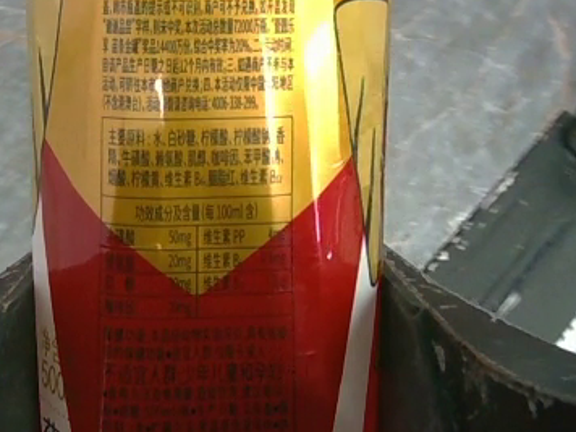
Of pixel (x=18, y=295) and pixel (x=453, y=123), the lower depth value goes to pixel (x=18, y=295).
The range from the camera to pixel (x=402, y=175) is 47.1 centimeters.
Measured point to point, pixel (x=402, y=175) and pixel (x=453, y=123) are 6.4 centimeters apart.
